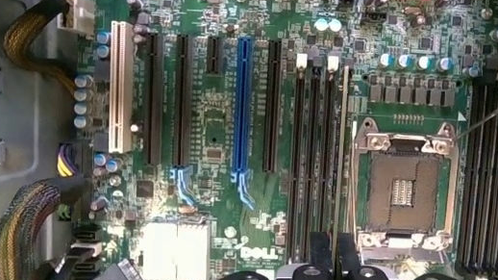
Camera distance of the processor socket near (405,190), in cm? approximately 26.9cm
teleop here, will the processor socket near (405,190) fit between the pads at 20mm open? no
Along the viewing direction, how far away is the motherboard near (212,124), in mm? approximately 263mm
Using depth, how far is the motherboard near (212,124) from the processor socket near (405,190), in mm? approximately 143mm
